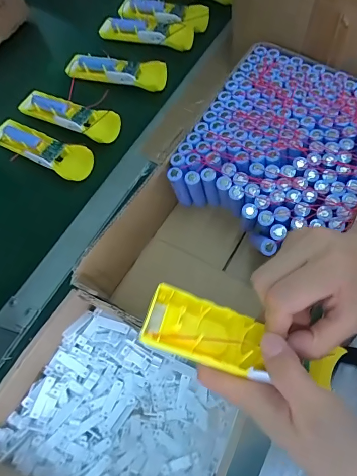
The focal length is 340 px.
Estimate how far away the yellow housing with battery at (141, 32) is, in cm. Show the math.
Edges: (100, 25), (193, 40)
Physical size ≈ 16.2 cm
Size in pixels = √((193 - 100)² + (40 - 25)²) = 94 px
Depth = focal length × physical size / size in pixels = 340 × 16.2 / 94 = 58.6 cm
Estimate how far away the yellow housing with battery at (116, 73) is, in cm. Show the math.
Edges: (65, 68), (167, 77)
Physical size ≈ 16.7 cm
Size in pixels = √((167 - 65)² + (77 - 68)²) = 102 px
Depth = focal length × physical size / size in pixels = 340 × 16.7 / 102 = 55.7 cm
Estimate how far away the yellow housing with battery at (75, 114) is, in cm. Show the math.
Edges: (20, 104), (120, 131)
Physical size ≈ 15.7 cm
Size in pixels = √((120 - 20)² + (131 - 104)²) = 104 px
Depth = focal length × physical size / size in pixels = 340 × 15.7 / 104 = 51.3 cm
